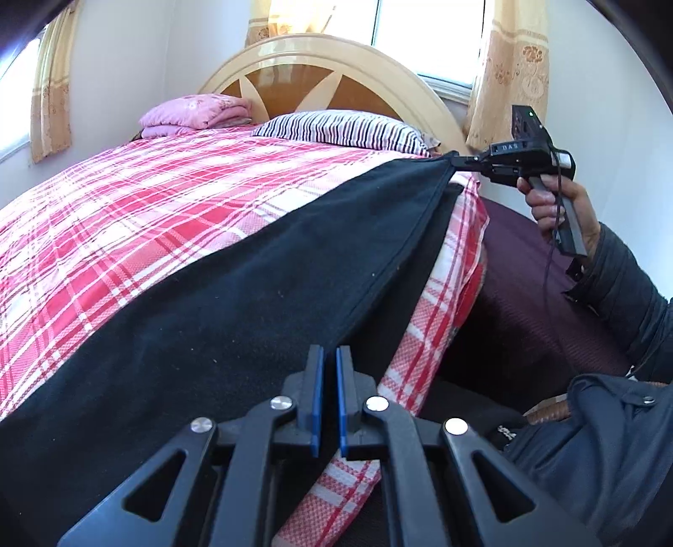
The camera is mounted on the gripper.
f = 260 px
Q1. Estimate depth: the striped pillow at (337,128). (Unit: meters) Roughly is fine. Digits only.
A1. 0.72

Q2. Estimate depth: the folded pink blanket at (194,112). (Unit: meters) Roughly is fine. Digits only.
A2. 0.87

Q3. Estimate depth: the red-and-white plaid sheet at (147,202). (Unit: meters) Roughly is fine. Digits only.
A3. 0.31

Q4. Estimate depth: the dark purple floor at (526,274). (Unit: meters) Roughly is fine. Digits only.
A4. 0.28

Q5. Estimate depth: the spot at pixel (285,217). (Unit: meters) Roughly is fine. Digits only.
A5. 0.25

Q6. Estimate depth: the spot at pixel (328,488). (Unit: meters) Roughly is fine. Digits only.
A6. 0.11

